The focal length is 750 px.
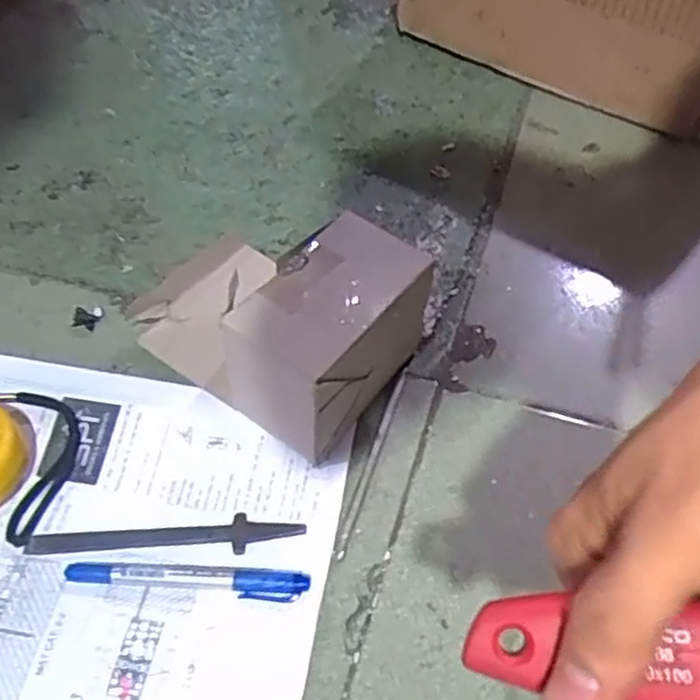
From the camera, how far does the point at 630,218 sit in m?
0.561

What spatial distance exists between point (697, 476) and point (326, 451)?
0.880ft

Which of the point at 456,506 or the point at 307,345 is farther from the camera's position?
the point at 456,506

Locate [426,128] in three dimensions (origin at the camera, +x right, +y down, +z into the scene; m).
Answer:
(0.063, -0.183, 0.616)

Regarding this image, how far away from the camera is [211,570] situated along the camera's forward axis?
1.313 ft

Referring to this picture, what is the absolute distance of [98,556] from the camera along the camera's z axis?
0.406 metres

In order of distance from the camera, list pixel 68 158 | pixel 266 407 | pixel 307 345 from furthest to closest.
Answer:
pixel 68 158 > pixel 266 407 > pixel 307 345

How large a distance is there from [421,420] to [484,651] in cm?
26.0

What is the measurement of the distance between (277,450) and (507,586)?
15.0cm

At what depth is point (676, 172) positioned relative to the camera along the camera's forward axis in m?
0.591

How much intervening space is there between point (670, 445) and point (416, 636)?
0.756ft

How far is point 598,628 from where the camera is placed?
0.605 ft

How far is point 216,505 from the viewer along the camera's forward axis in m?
0.426

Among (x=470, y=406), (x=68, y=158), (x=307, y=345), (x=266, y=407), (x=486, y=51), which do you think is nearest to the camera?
(x=307, y=345)

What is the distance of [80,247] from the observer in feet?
1.741

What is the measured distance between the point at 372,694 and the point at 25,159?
1.498ft

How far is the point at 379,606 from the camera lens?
0.399 m

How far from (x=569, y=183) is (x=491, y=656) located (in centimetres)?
44.9

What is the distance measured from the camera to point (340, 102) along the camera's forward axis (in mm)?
629

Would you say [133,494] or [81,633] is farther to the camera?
[133,494]

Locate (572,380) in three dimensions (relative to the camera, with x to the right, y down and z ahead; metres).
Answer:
(0.143, 0.020, 0.480)

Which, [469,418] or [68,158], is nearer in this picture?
[469,418]

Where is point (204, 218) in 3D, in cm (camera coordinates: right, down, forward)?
(-10.7, -9.7, 54.7)
